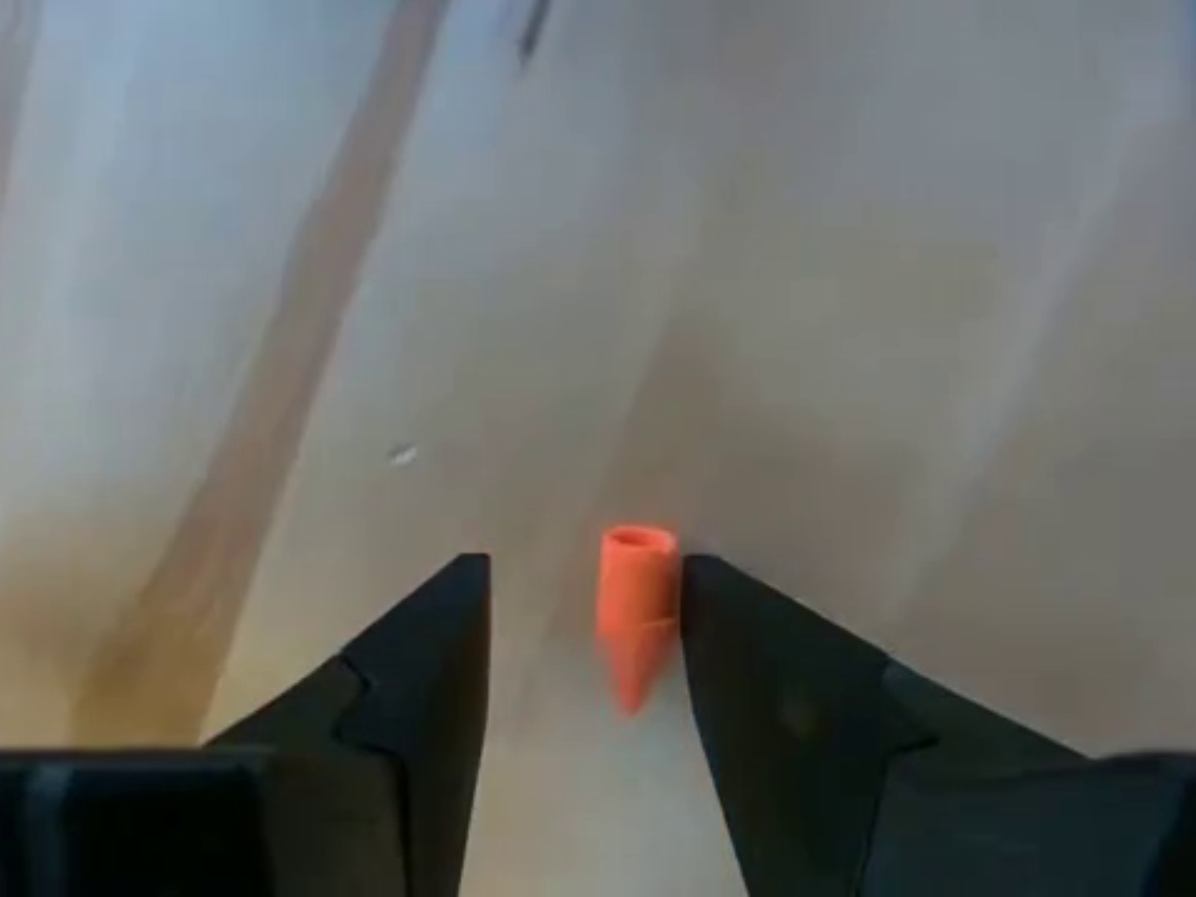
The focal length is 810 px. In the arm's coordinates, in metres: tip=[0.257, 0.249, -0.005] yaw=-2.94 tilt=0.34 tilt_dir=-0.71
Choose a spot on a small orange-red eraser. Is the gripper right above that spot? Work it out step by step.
Small orange-red eraser: pixel (636, 601)
Going straight down, the gripper lands at: (606, 585)
Offset right in the image ≈ 0.005 m
Offset up in the image ≈ -0.002 m
Image right, in the arm's axes = (cos(yaw), sin(yaw)) = (cos(-2.94), sin(-2.94)) = (-0.980, -0.200)
Image up, in the arm's axes = (-sin(yaw), cos(yaw)) = (0.200, -0.980)
Move = offset right × image right + offset up × image up = 0.005 × (-0.980, -0.200) + (-0.002) × (0.200, -0.980) = (-0.005, 0.001) m
Goal = tip + move = (0.257, 0.249) + (-0.005, 0.001) = (0.252, 0.250) m
Distance to move = √((-0.005)² + 0.001²) = 0.005 m
Lined up (within 0.02 m)? 0.005 < 0.02, so yes
